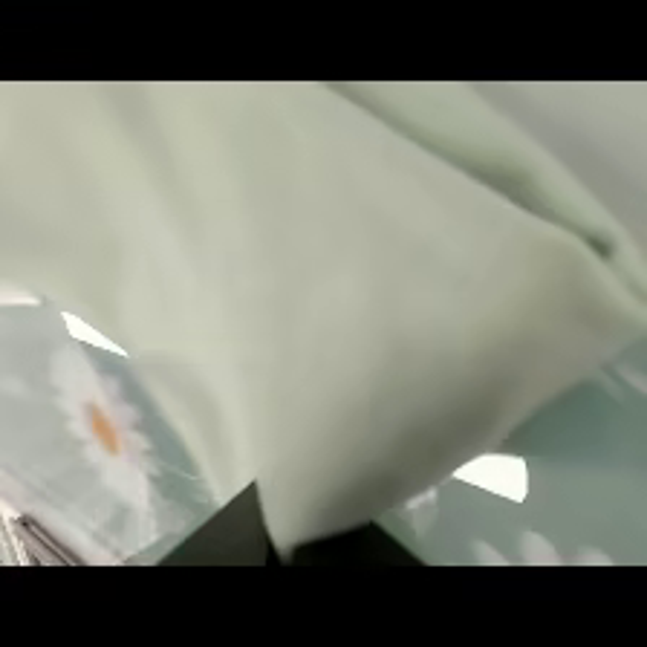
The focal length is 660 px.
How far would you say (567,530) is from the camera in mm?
197

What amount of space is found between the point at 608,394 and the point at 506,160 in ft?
0.208

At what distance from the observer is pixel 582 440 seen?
7.12 inches

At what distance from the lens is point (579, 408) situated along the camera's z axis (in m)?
0.173

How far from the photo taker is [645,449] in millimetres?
168

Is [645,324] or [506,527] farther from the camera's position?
[506,527]

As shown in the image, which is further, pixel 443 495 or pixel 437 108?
pixel 443 495

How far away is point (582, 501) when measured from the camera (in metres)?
0.189

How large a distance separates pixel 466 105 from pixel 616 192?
0.040 m

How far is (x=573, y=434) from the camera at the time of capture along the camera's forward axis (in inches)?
7.13

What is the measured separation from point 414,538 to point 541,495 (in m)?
0.066

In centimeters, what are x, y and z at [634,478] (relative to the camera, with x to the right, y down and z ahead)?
(9.2, 3.1, 17.3)

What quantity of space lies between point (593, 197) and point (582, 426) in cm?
6.2

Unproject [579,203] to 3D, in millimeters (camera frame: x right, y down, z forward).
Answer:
(68, -36, 152)

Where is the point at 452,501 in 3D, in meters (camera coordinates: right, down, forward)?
(0.059, 0.049, 0.229)

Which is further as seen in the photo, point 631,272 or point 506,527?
point 506,527

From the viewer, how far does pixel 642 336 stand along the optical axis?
153 mm

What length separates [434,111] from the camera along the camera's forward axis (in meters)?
0.165

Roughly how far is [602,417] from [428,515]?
86 mm

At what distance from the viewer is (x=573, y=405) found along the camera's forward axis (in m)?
0.173
